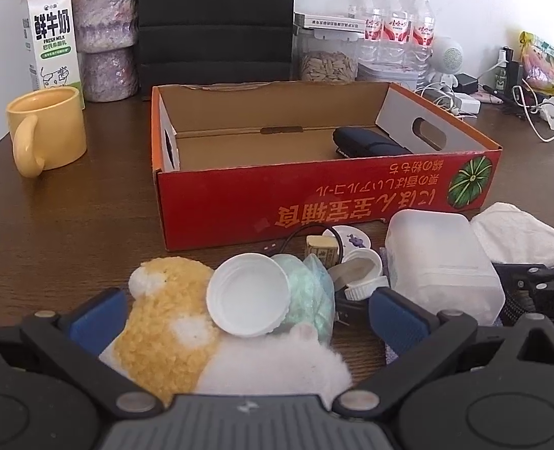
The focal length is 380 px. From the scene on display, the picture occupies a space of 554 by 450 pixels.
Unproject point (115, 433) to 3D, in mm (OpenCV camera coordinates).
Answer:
(-24, 33, 50)

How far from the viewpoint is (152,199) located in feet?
1.14

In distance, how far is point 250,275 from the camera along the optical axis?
0.599 ft

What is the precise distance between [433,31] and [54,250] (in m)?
0.81

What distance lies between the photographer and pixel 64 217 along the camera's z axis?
0.31 metres

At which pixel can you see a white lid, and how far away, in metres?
[248,294], 0.179 metres

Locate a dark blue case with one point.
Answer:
(368, 147)

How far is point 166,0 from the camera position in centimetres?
50.5

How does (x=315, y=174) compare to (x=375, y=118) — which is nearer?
(x=315, y=174)

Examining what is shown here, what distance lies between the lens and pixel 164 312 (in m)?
0.17

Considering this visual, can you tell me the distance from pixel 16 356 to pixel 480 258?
23.6 centimetres

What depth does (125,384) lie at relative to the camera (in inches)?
2.51

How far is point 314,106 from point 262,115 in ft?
0.24

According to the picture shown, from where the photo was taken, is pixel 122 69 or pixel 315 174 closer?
pixel 315 174

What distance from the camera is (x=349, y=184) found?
0.29 metres

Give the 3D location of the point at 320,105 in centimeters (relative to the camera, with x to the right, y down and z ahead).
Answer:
(6.0, -15.8, 49.0)

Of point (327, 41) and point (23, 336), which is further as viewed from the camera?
point (327, 41)

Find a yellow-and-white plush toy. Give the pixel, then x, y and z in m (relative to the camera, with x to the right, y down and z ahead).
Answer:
(169, 330), at (-0.047, 0.048, 0.160)

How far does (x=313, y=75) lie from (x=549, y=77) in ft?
2.27

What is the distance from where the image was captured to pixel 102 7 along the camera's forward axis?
0.48m
